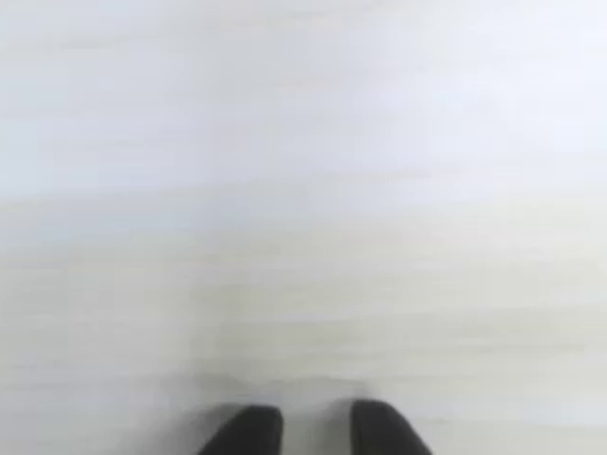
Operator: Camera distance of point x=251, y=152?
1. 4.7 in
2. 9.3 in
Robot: 1. 4.7 in
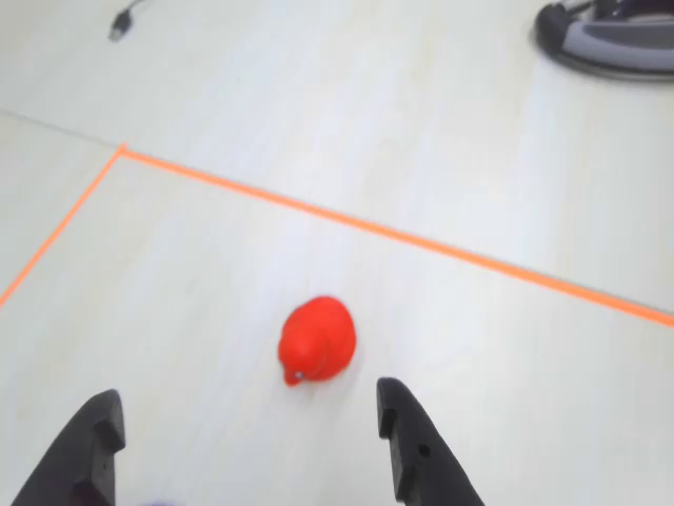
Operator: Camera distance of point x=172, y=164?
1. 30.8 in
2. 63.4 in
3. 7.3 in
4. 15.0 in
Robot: 4. 15.0 in
